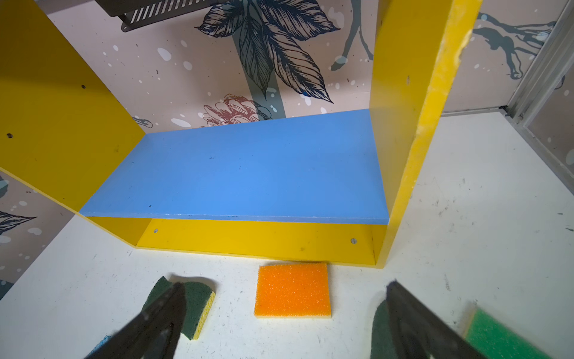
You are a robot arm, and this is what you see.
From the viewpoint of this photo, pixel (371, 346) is 25 centimeters away.
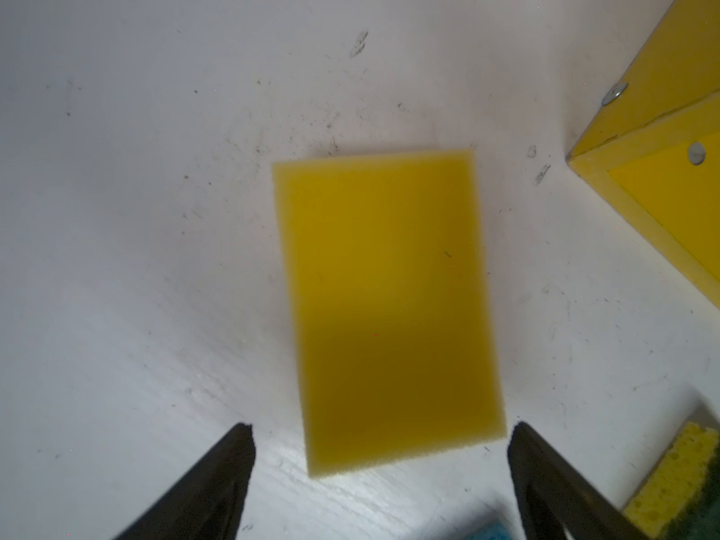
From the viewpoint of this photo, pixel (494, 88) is 13 centimeters away.
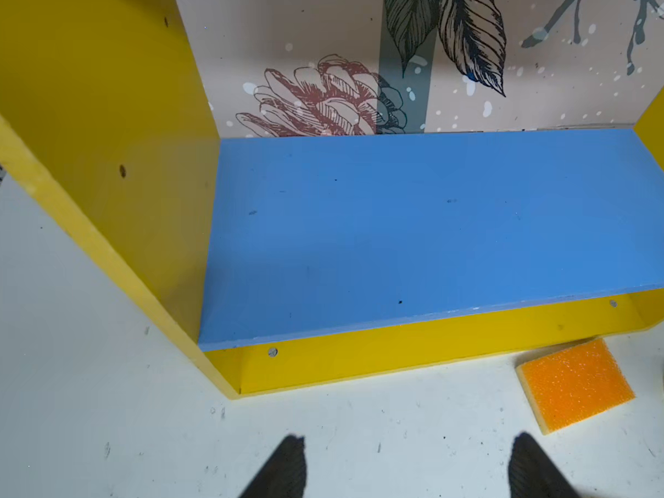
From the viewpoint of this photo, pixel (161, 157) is 25 centimeters away.
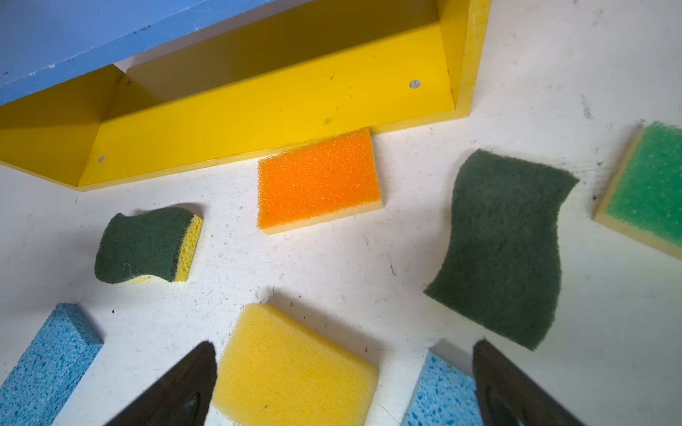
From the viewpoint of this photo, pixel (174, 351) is 25 centimeters away.
